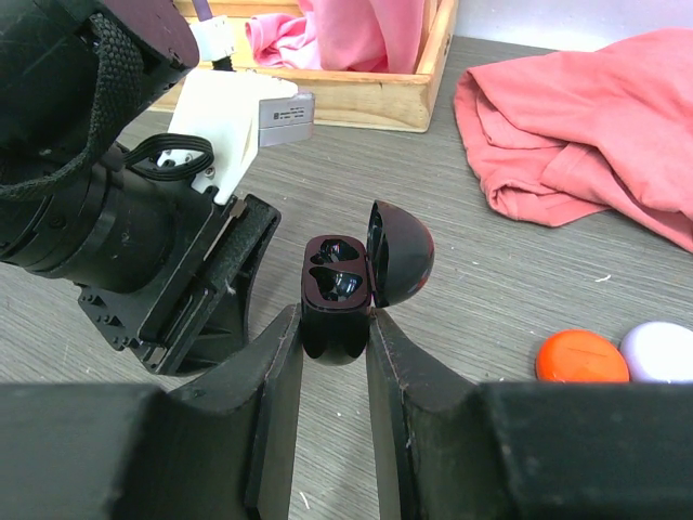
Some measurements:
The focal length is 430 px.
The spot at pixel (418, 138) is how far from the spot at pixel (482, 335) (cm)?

21.2 cm.

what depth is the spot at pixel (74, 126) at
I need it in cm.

12.3 cm.

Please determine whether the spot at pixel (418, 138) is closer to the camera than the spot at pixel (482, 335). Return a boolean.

False

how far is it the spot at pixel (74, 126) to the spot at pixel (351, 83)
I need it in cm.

31.0 cm.

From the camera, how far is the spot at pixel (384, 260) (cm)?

11.8 cm.

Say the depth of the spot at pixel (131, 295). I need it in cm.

19.9 cm.

